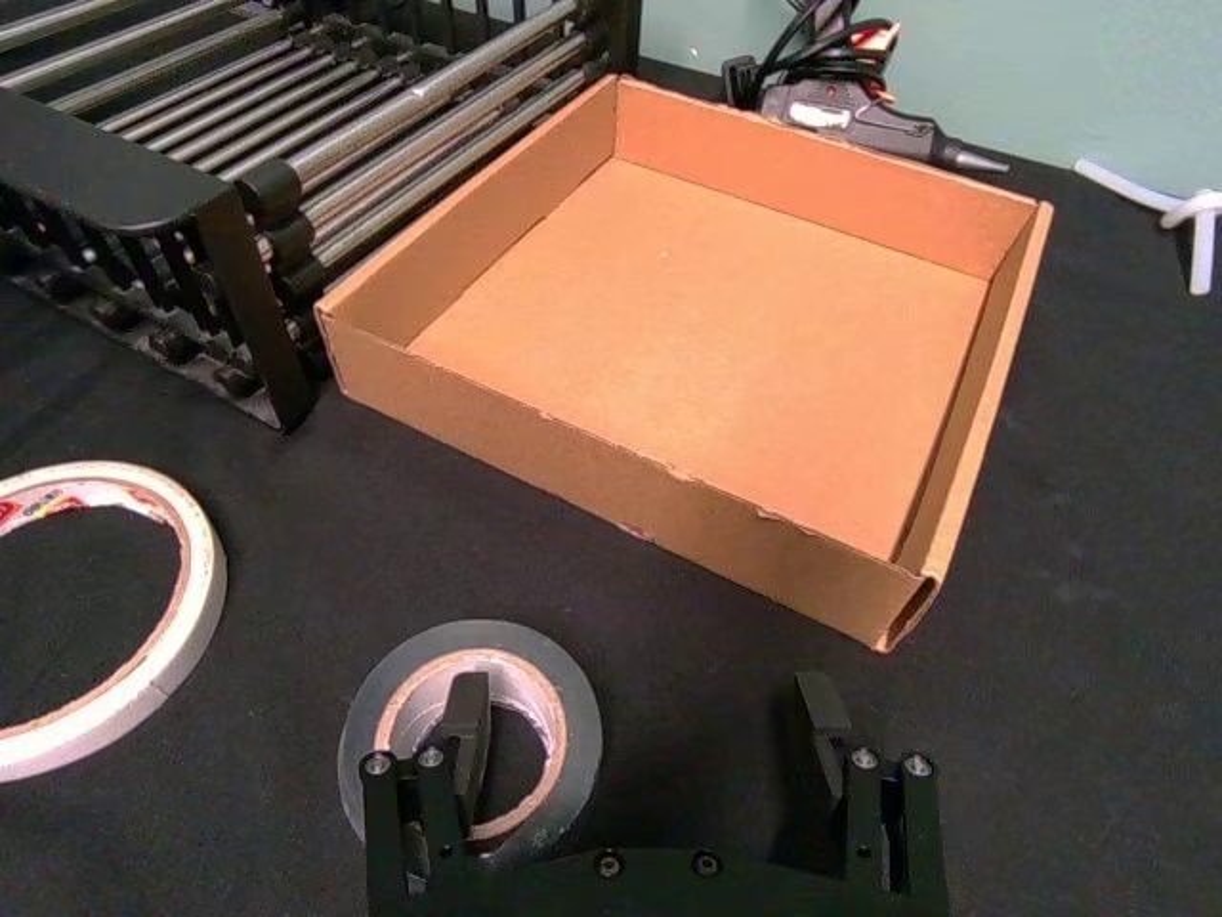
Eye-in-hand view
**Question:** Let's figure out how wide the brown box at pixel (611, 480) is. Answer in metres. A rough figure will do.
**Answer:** Somewhere near 0.20 m.

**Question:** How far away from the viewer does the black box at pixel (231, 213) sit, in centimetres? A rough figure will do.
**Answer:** Depth: 20 cm.

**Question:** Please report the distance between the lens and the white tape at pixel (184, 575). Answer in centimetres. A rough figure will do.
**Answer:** I'd estimate 21 cm.

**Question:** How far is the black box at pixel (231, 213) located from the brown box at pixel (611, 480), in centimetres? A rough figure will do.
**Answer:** Estimated: 12 cm.

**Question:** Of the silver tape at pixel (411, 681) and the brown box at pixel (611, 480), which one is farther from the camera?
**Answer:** I'd go with the brown box.

